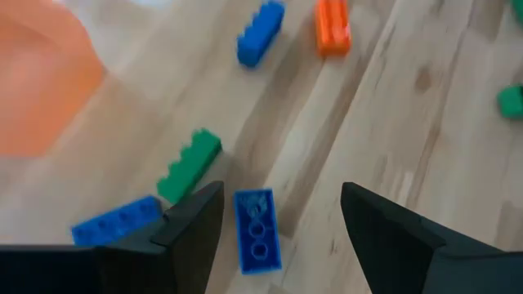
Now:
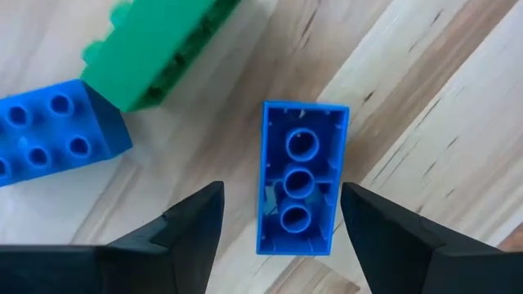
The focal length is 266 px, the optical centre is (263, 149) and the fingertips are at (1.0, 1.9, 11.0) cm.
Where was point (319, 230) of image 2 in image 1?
[274, 256]
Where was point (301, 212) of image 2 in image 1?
[262, 248]
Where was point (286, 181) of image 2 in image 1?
[251, 230]
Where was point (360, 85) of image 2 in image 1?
[280, 181]
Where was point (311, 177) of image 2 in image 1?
[263, 226]
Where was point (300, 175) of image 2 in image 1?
[258, 227]
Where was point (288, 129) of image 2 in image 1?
[248, 203]
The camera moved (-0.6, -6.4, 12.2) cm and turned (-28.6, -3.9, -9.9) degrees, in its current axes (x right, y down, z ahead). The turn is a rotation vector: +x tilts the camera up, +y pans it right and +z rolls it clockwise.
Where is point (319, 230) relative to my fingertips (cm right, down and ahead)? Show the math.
Same point in image 1: (274, 256)
Lens distortion: small
Corrected for the turn = (274, 256) rotated by (28.6, 3.9, 9.9) degrees = (285, 120)
Shift in y = 120 − 230 = -110 px
Pixels from centre = 120 − 149 = -29 px
Depth = (focal length × move down − pixels from centre × move ahead) ÷ shift = (266 × (-6.4) − (-29) × 12.2) ÷ (-110) = (-1702.4 − (-353.8)) ÷ (-110) = -1348.6 ÷ (-110) = 12.3 cm
Right of the camera = (x − centre x) × depth ÷ focal length = (319 − 263) × 12.3 ÷ 266 = 2.6 cm
Down from the camera = (y − centre y) × depth ÷ focal length = (230 − 149) × 12.3 ÷ 266 = 3.7 cm
From the fingertips = (right, down, depth) − fingertips = (2.6, 3.7, 12.3) − (1.0, 1.9, 11.0) = (1.6, 1.8, 1.3) cm
Between the fingers? no
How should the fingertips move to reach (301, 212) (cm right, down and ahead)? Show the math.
Same point in image 1: (262, 248)
Lens distortion: small
Corrected for the turn = (262, 248) rotated by (28.6, 3.9, 9.9) degrees = (275, 111)
Shift in y = 111 − 212 = -101 px
Pixels from centre = 111 − 149 = -38 px
Depth = (focal length × move down − pixels from centre × move ahead) ÷ shift = (266 × (-6.4) − (-38) × 12.2) ÷ (-101) = (-1702.4 − (-463.6)) ÷ (-101) = -1238.8 ÷ (-101) = 12.3 cm
Right of the camera = (x − centre x) × depth ÷ focal length = (301 − 263) × 12.3 ÷ 266 = 1.8 cm
Down from the camera = (y − centre y) × depth ÷ focal length = (212 − 149) × 12.3 ÷ 266 = 2.9 cm
From the fingertips = (right, down, depth) − fingertips = (1.8, 2.9, 12.3) − (1.0, 1.9, 11.0) = (0.8, 1.0, 1.3) cm
Between the fingers? maybe
